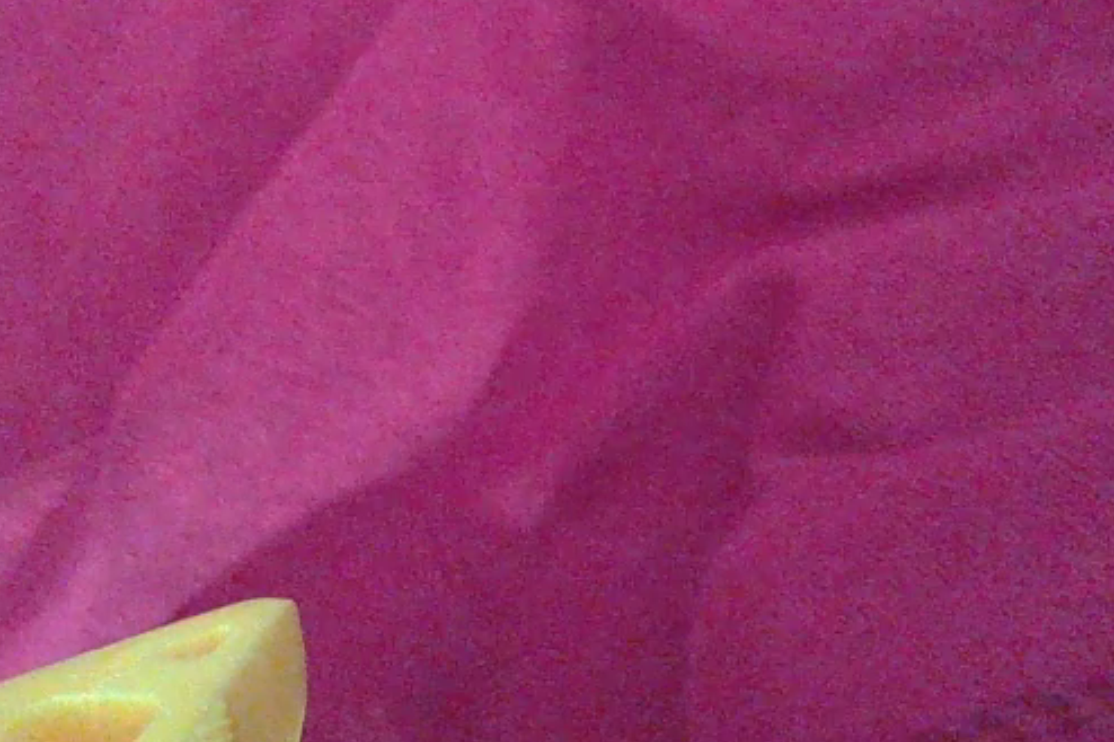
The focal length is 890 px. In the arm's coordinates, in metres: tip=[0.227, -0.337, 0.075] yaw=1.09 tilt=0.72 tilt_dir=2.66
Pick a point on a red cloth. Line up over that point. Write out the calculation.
Red cloth: pixel (616, 235)
Spot straight below the gripper: (510, 617)
Offset right in the picture ~ 0.018 m
Offset up in the picture ~ 0.062 m
Picture right, in the arm's axes = (cos(yaw), sin(yaw)) = (cos(1.09), sin(1.09)) = (0.462, 0.887)
Picture up, in the arm's axes = (-sin(yaw), cos(yaw)) = (-0.887, 0.462)
Move = offset right * picture right + offset up * picture up = 0.018 * (0.462, 0.887) + 0.062 * (-0.887, 0.462) = (-0.047, 0.045) m
Goal = tip + move = (0.227, -0.337) + (-0.047, 0.045) = (0.180, -0.292) m
Length of the move = sqrt((-0.047)**2 + 0.045**2) = 0.065 m
Lined up before moving (within 0.02 m)? 0.065 >= 0.02, so no
